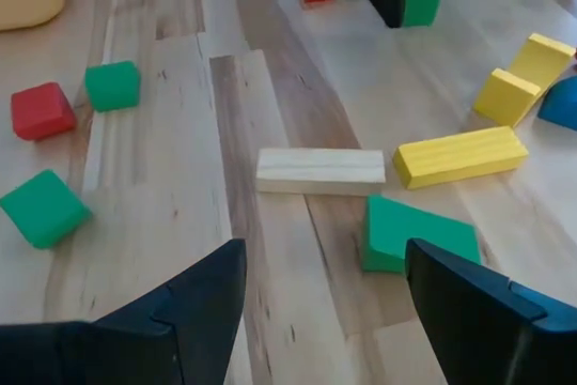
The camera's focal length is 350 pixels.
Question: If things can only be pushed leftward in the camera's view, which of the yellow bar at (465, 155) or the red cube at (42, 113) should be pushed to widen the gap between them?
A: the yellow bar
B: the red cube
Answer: B

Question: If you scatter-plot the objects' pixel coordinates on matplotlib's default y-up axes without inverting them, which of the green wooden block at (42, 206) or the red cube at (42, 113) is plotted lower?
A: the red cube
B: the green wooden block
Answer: A

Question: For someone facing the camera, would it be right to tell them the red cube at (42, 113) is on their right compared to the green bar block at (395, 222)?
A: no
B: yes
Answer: B

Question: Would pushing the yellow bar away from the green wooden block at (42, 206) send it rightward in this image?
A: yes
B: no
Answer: A

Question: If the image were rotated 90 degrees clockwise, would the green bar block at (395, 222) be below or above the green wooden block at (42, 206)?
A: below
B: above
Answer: A

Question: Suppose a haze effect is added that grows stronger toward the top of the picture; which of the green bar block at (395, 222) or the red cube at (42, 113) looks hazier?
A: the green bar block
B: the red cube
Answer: B

